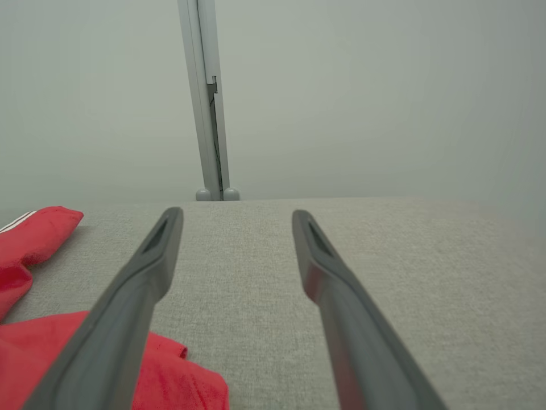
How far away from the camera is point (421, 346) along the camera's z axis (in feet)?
0.651

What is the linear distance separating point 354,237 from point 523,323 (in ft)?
0.476

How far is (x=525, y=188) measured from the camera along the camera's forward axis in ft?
2.256

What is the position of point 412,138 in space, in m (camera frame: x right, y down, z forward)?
(0.296, -0.143, 0.627)

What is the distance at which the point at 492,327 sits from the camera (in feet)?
0.702

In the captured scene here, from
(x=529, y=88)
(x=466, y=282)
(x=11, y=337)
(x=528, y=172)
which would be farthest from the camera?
(x=528, y=172)

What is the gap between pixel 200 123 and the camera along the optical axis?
60.3cm

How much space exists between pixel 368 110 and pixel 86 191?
0.705 meters

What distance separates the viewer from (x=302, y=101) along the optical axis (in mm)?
584

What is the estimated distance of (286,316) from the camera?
0.214 metres

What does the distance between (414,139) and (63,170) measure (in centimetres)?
83.5

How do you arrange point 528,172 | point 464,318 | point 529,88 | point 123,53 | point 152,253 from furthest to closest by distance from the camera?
point 528,172 → point 529,88 → point 123,53 → point 464,318 → point 152,253

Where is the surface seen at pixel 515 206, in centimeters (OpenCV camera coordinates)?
(57.7, 0.3, 71.0)

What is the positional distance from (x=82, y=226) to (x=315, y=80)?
48.8 centimetres

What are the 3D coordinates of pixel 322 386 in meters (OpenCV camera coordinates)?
(0.030, 0.111, 0.172)

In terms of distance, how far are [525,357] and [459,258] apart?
0.103 metres

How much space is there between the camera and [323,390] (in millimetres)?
170

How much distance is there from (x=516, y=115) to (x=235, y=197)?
62.2cm

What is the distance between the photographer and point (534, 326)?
0.215m

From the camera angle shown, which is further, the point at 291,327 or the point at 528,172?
the point at 528,172

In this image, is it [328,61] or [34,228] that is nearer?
[34,228]

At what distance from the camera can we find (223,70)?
1.803 ft

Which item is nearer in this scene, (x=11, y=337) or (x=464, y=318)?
(x=11, y=337)
